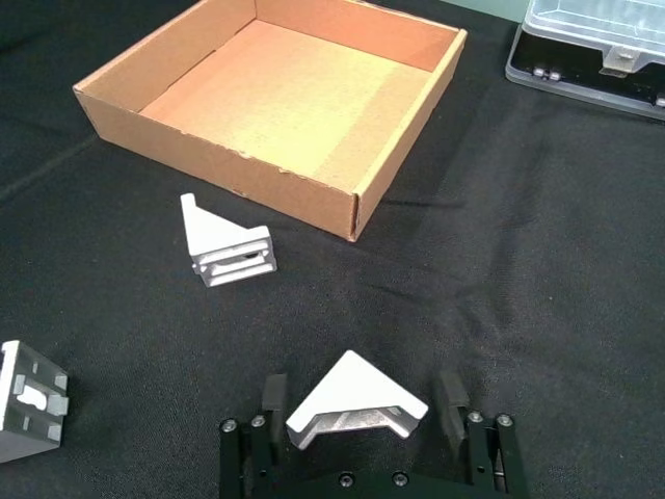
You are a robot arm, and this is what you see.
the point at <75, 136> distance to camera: 29 centimetres
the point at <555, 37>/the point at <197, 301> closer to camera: the point at <197, 301>
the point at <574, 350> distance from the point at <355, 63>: 28 centimetres
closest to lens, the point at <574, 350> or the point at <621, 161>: the point at <574, 350>
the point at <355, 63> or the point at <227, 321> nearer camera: the point at <227, 321>
